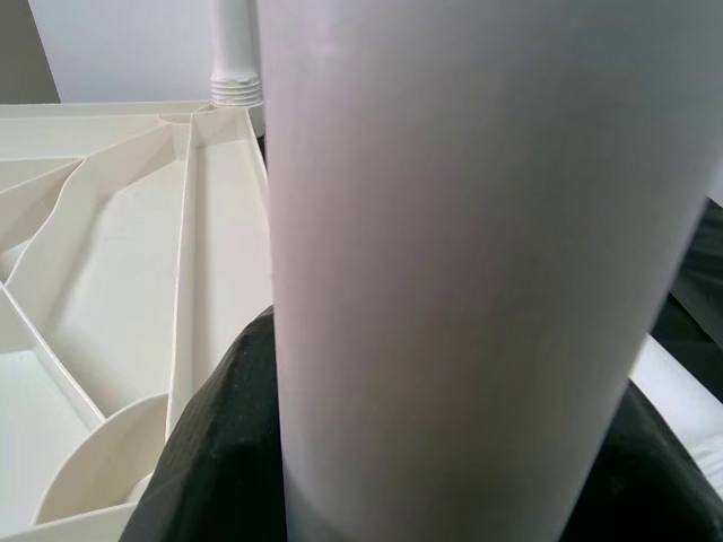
more distant of the point at (334, 199) / the point at (103, 73) - The point at (103, 73)
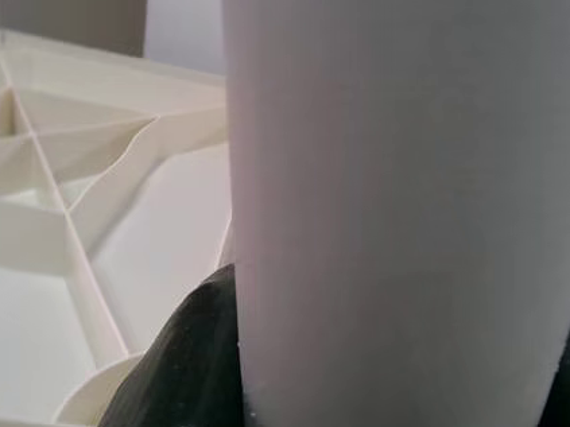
more distant of the point at (243, 345) / the point at (0, 103) - The point at (0, 103)
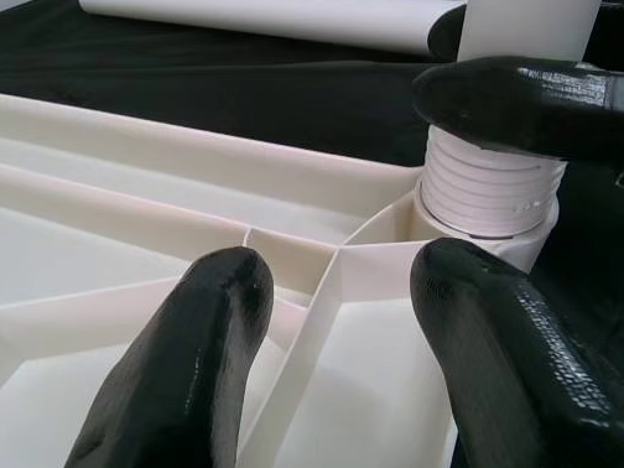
more distant of the point at (622, 318) / the point at (458, 407) - The point at (622, 318)
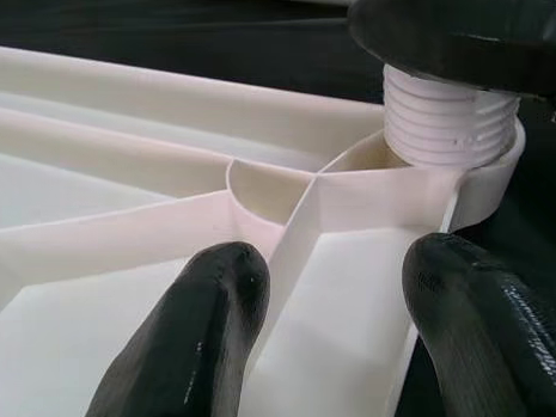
more distant of the point at (530, 30) / the point at (321, 325) - The point at (321, 325)
